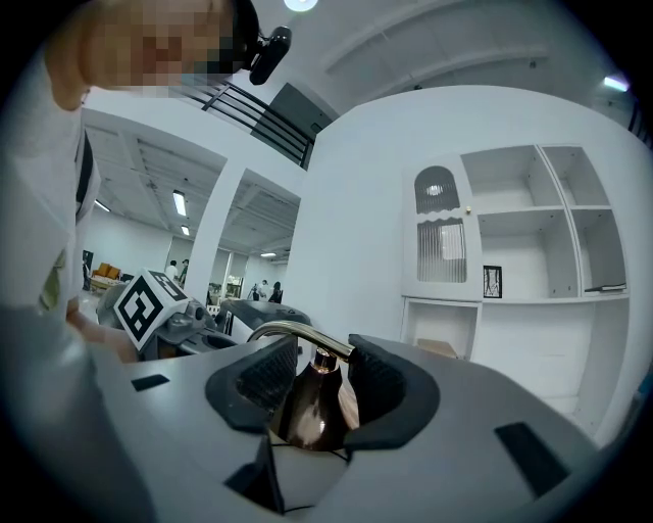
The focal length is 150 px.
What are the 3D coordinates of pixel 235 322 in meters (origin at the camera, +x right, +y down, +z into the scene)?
(-0.540, 0.379, 0.796)

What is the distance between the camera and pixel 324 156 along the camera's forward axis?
1815 millimetres

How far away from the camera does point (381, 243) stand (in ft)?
3.23

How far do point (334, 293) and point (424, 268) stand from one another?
74.1 centimetres

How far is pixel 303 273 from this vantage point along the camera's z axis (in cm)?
149.7

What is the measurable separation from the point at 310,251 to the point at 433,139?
1411mm

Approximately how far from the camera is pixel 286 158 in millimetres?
1791

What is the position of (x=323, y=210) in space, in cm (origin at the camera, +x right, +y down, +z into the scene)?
(-2.9, -47.5, 151.7)

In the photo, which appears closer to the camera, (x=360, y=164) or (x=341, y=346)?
(x=341, y=346)

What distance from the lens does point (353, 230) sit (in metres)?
1.19

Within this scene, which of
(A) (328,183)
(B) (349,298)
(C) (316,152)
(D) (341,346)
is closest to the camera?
(D) (341,346)

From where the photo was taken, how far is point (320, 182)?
1.70 meters

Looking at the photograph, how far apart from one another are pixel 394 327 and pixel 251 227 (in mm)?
3666

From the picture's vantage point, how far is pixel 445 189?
53.1 cm

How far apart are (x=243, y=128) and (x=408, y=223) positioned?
2.44 meters

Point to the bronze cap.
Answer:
(304, 409)

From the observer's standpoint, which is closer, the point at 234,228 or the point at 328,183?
the point at 328,183

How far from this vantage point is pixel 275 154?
5.498ft
